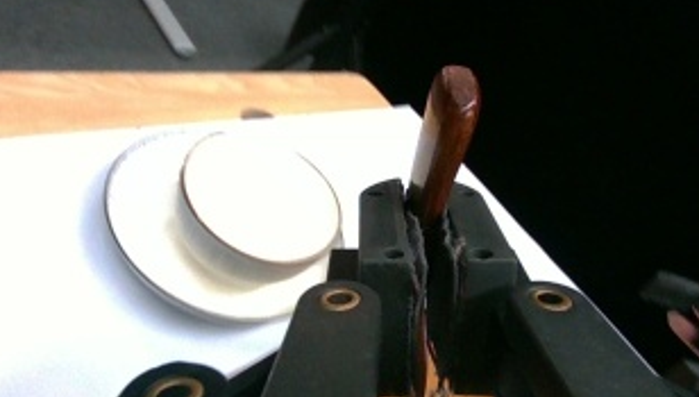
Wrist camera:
The point at (575,241) or the bowl located at (253,200): which one is nearer the camera? Answer in a sentence.

Comparing the point at (575,241) with the bowl located at (253,200), the nearer to the camera is the bowl located at (253,200).

Nearer to camera: the point at (636,255), or the point at (237,157)? Answer in a sentence.

Of the two, the point at (636,255) and the point at (237,157), the one nearest the camera is the point at (237,157).

Which lies at a shorter distance from the camera: the point at (641,121) or the point at (514,330)? Answer in a sentence.

Looking at the point at (641,121) and the point at (514,330), the camera sits closer to the point at (514,330).

